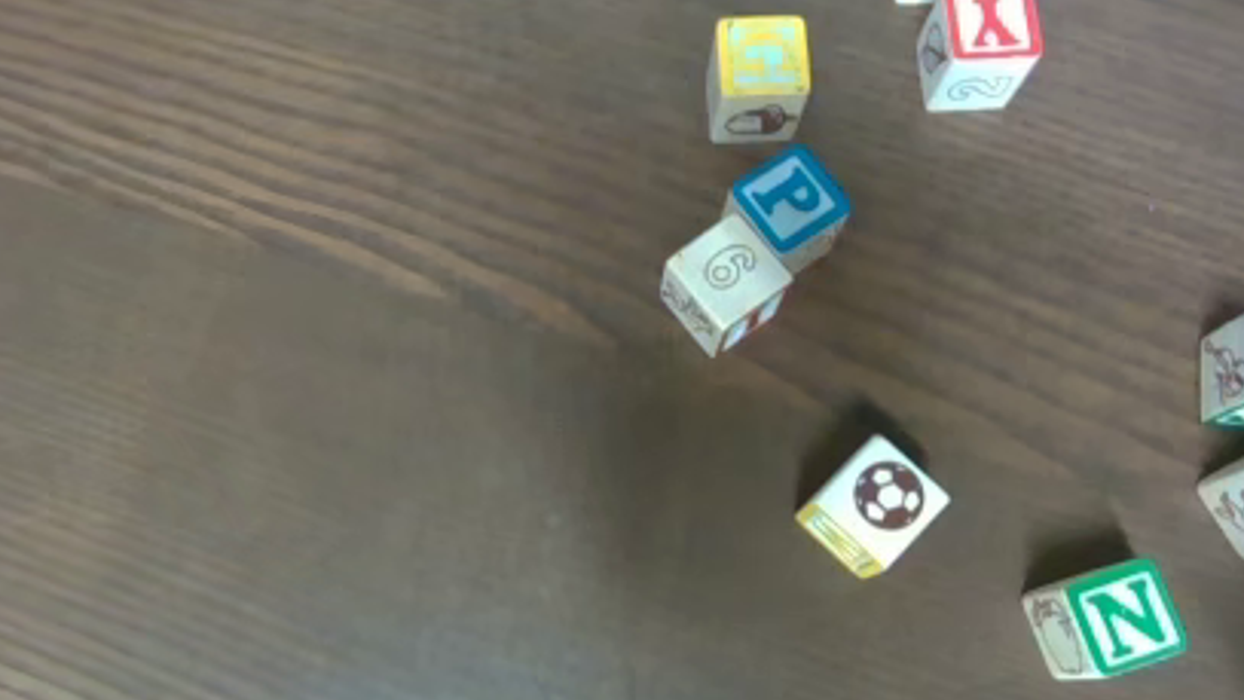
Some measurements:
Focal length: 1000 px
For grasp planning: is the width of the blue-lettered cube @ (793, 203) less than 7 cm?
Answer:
Yep
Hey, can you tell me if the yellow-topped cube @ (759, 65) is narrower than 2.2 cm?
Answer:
Nope
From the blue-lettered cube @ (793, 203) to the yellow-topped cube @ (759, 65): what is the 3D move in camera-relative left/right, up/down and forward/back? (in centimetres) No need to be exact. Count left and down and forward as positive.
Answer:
+1, -5, +1
